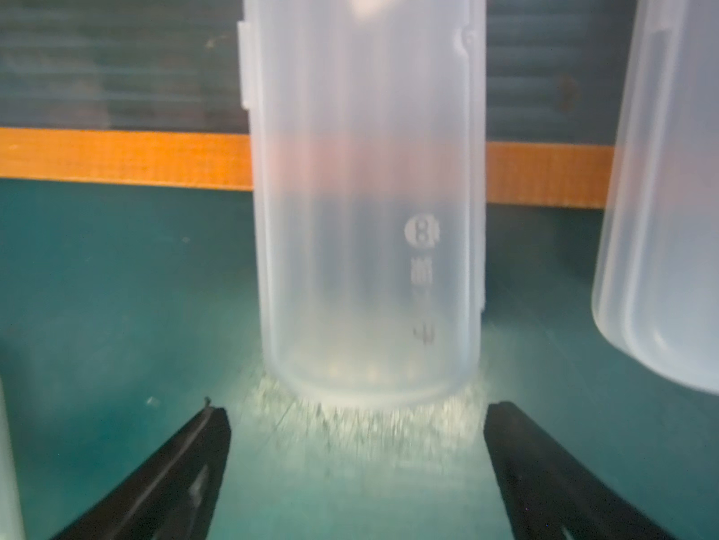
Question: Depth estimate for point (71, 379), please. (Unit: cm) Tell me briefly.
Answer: The camera sees point (71, 379) at a depth of 16.1 cm.

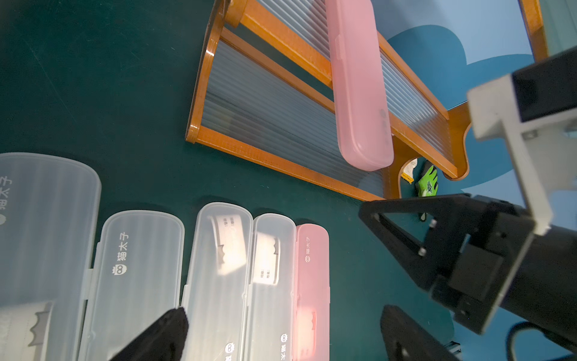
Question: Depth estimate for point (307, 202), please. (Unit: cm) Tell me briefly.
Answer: The camera sees point (307, 202) at a depth of 36.5 cm.

